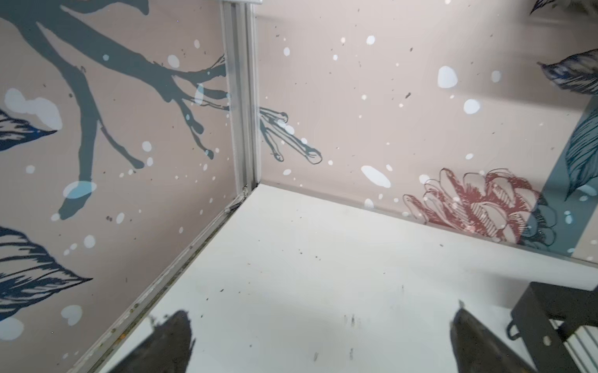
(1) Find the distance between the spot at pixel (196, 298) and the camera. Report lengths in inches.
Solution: 13.9in
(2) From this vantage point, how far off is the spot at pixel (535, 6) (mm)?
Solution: 323mm
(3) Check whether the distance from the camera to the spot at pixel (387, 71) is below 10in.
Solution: No
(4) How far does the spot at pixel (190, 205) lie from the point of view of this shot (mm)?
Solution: 470mm
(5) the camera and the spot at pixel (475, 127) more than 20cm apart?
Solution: Yes
